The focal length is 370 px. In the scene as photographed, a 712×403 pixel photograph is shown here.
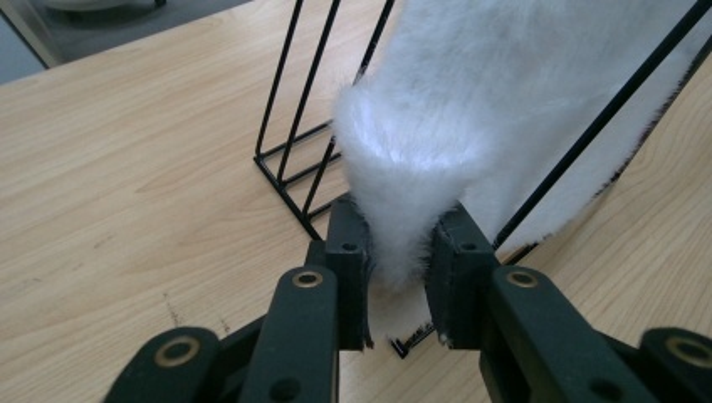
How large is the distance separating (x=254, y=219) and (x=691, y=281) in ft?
0.83

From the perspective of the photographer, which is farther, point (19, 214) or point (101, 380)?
point (19, 214)

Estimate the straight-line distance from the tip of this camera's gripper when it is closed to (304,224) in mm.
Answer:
115

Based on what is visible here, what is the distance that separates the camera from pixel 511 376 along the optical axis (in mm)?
64

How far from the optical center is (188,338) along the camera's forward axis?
6.0 cm

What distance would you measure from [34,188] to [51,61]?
44.67 inches

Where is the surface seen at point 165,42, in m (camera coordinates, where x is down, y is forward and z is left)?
(-0.150, 0.341, 0.180)

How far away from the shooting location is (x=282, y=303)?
6.5cm

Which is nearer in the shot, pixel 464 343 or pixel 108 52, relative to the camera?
pixel 464 343

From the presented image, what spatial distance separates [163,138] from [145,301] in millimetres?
126

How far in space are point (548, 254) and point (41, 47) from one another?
136.9cm

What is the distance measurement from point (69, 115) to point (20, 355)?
18.6 cm

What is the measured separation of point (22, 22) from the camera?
3.177 feet

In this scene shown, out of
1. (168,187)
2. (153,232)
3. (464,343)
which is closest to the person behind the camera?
(464,343)

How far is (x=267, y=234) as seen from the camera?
220 millimetres

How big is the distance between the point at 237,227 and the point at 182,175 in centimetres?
6.1

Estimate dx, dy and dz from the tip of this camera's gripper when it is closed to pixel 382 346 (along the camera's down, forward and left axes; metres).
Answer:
(0.065, 0.070, -0.003)

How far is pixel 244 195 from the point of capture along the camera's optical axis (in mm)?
237

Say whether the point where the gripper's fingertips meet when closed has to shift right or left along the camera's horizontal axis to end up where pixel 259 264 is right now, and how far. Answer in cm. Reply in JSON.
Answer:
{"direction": "left", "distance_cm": 6.5}

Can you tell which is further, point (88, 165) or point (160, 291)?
point (88, 165)

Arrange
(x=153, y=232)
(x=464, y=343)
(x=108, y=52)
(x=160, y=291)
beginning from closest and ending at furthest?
(x=464, y=343), (x=160, y=291), (x=153, y=232), (x=108, y=52)

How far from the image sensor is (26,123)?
0.908 feet

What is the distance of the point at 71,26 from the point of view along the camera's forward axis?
4.641 ft

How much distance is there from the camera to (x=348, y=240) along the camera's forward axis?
0.269ft

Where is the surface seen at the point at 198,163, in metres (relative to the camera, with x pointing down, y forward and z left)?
(-0.026, 0.252, 0.109)

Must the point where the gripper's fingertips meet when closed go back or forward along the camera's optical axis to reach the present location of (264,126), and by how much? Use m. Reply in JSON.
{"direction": "forward", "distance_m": 0.120}

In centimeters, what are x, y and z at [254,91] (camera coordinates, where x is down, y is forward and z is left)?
(-9.0, 29.8, 8.4)
